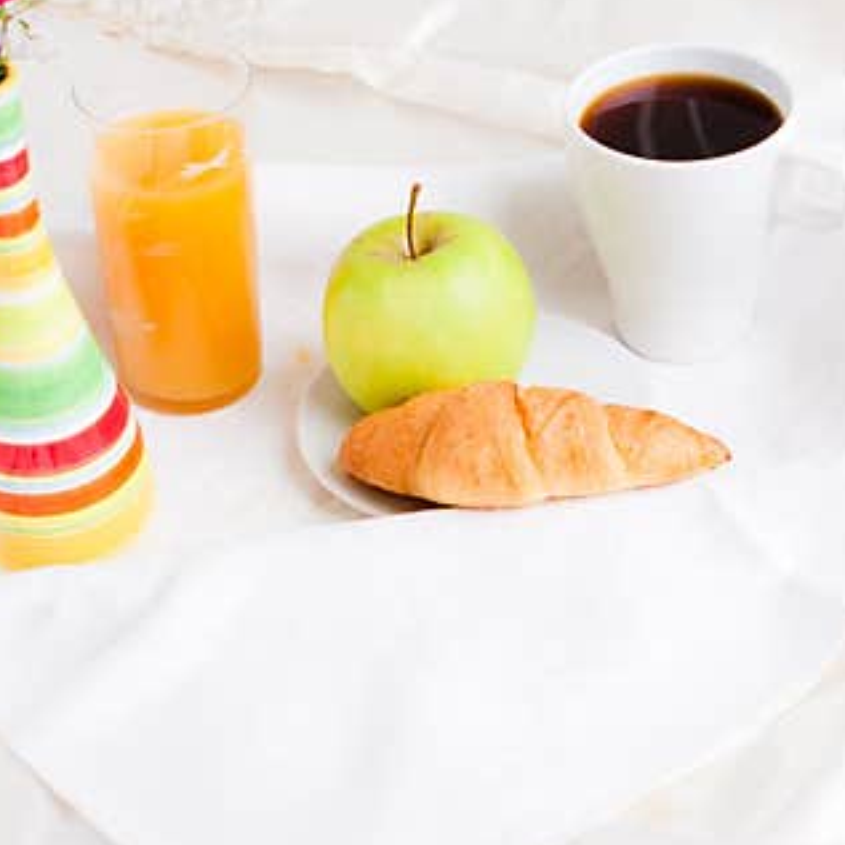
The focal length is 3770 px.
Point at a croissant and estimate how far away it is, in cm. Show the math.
Pixel: (521, 446)
Opposite edges: (339, 449), (726, 449)
Span in pixels = 726 - 339 = 387 px
Physical span ≈ 12.9 cm
Distance from the camera = focal length × physical span / span in pixels = 3770 × 12.9 / 387 = 125.7 cm
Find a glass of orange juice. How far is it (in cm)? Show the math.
Pixel: (177, 230)
Opposite edges: (161, 57), (193, 411)
Span in pixels = √((193 - 161)² + (411 - 57)²) = 355 px
Physical span ≈ 12.2 cm
Distance from the camera = focal length × physical span / span in pixels = 3770 × 12.2 / 355 = 129.6 cm
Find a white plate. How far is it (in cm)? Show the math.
Pixel: (542, 366)
Opposite edges: (299, 454), (635, 355)
Span in pixels = √((635 - 299)² + (454 - 355)²) = 350 px
Physical span ≈ 12.4 cm
Distance from the camera = focal length × physical span / span in pixels = 3770 × 12.4 / 350 = 133.6 cm
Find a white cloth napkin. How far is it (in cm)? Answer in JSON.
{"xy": [427, 622], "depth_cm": 121.6}
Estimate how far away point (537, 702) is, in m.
1.20
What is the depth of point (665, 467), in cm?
127.2
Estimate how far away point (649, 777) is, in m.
1.18
